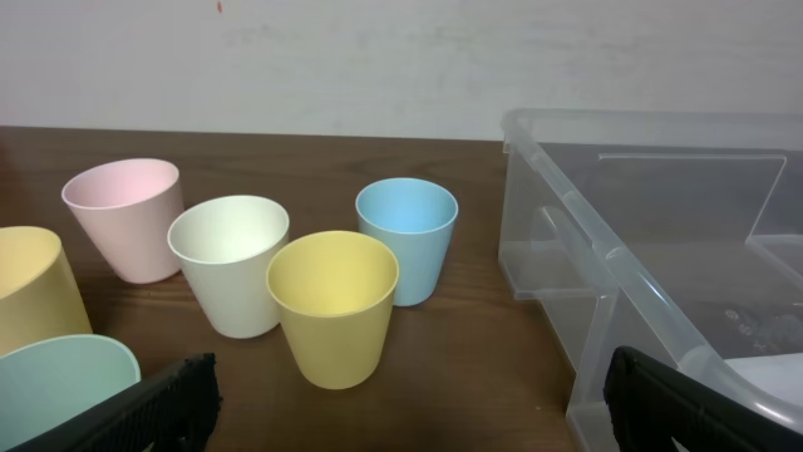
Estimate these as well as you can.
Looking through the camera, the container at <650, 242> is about 16.3 in away.
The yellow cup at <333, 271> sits 7.5 in from the gripper's fingertips.
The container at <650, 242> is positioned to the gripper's right.
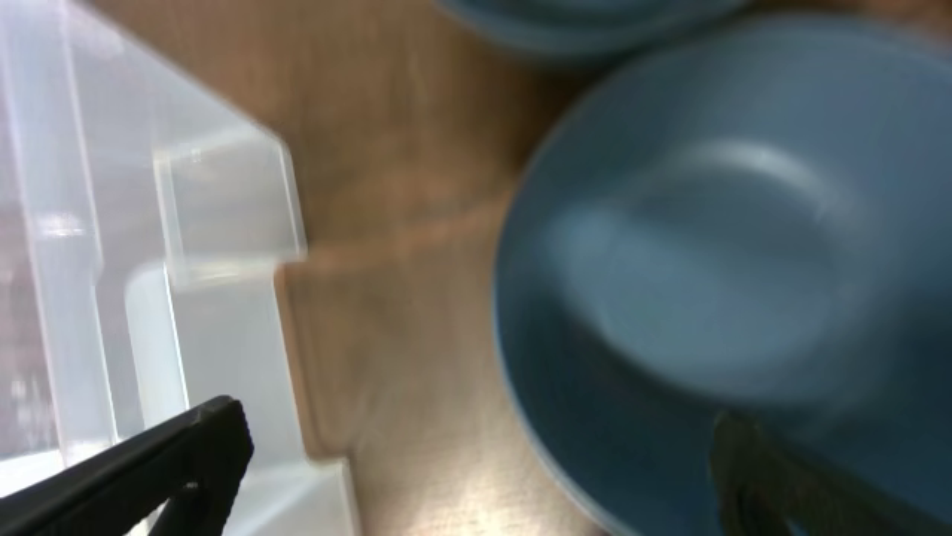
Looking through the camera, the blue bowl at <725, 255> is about 8.0 in away.
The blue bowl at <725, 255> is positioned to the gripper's right.
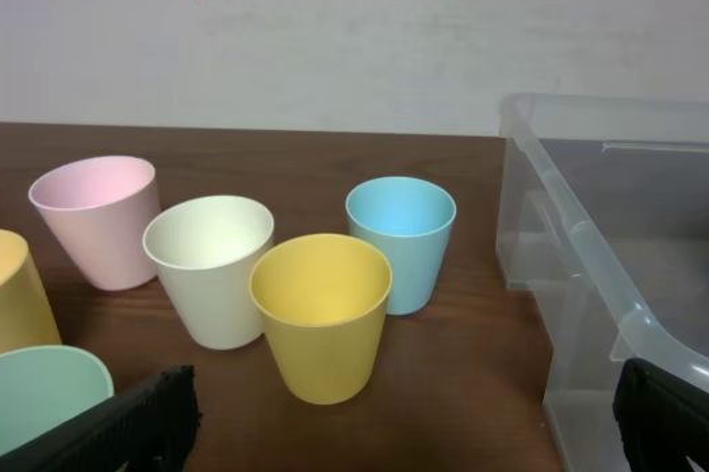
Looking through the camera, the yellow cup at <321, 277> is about 11.0 in away.
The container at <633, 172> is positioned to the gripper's right.
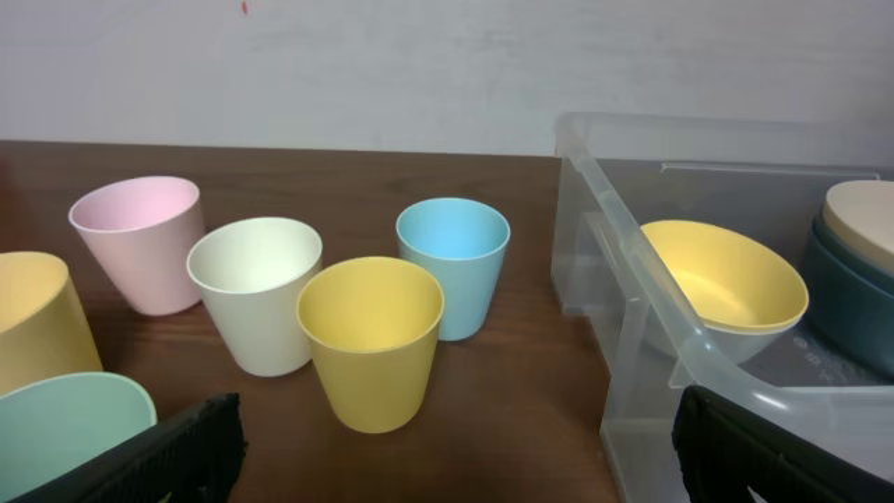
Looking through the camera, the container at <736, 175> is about 14.4 in away.
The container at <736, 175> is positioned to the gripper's right.
